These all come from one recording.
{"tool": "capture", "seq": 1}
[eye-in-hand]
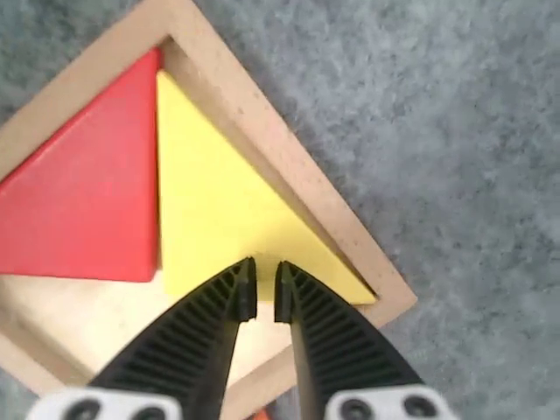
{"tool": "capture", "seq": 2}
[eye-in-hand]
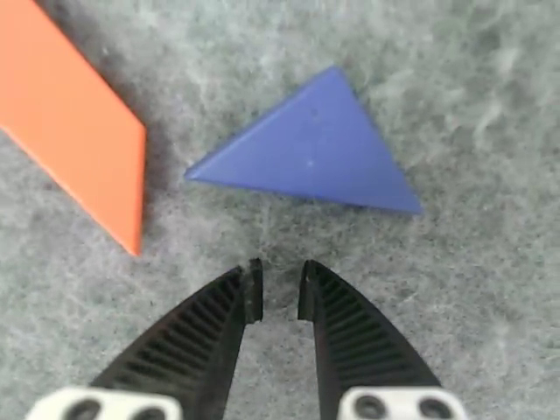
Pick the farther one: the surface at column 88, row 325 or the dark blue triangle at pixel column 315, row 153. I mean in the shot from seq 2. surface at column 88, row 325
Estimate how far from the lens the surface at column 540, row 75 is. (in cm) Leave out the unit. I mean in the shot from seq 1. 12.2
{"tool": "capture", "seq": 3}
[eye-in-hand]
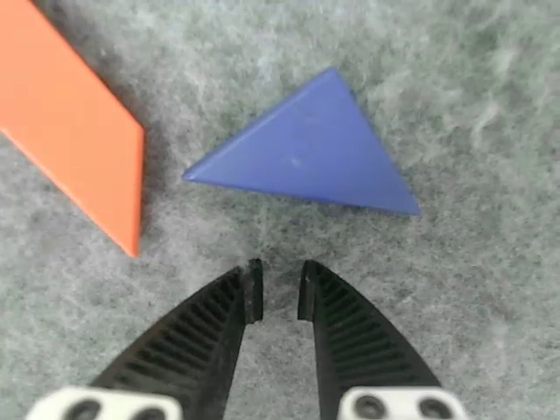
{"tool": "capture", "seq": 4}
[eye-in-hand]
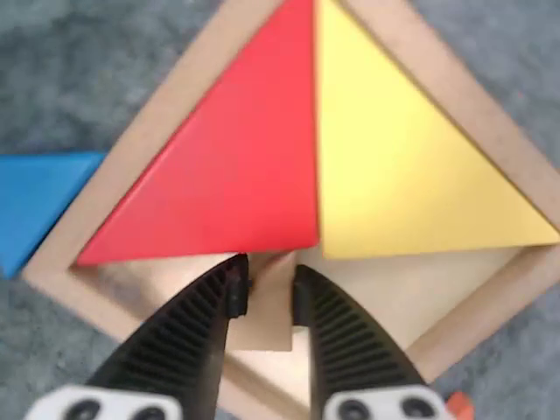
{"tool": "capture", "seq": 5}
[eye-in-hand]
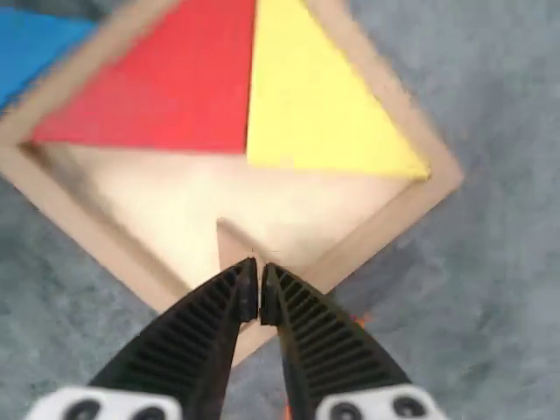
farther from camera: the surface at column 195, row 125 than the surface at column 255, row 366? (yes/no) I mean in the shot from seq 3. No
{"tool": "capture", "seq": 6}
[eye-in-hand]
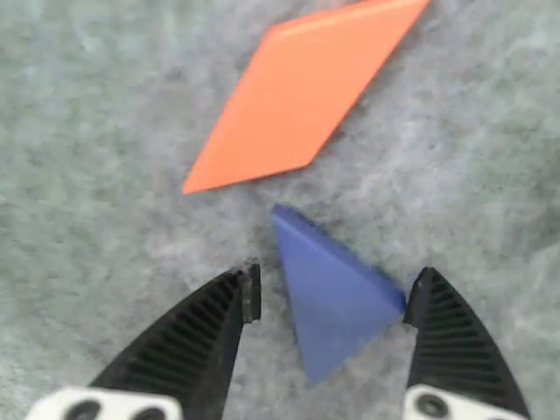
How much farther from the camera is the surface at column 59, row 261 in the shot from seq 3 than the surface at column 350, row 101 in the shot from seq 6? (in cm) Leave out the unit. 2.1
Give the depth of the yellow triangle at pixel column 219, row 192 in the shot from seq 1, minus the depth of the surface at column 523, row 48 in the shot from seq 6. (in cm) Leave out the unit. 2.6
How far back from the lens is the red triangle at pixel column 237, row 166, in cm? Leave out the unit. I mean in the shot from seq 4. 11.3
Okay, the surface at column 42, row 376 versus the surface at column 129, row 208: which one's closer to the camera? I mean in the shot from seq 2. surface at column 129, row 208
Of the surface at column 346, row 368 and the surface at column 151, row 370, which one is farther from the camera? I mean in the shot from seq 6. surface at column 346, row 368
